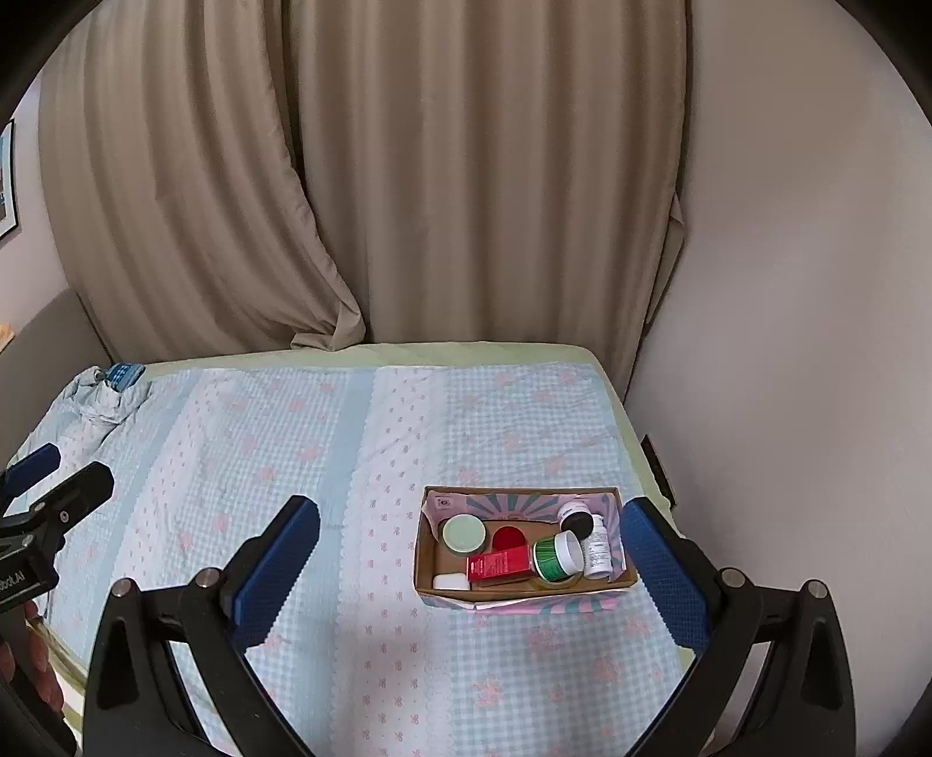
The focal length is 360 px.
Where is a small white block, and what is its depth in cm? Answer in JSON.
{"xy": [450, 581], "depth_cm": 50.5}
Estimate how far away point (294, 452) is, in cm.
69.8
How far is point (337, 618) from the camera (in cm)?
46.1
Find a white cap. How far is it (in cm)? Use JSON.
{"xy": [570, 551], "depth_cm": 45.8}
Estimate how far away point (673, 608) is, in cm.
6.9
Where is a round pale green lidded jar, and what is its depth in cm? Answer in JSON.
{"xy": [465, 534], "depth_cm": 53.5}
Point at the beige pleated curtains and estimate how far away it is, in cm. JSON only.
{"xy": [466, 175], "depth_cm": 71.8}
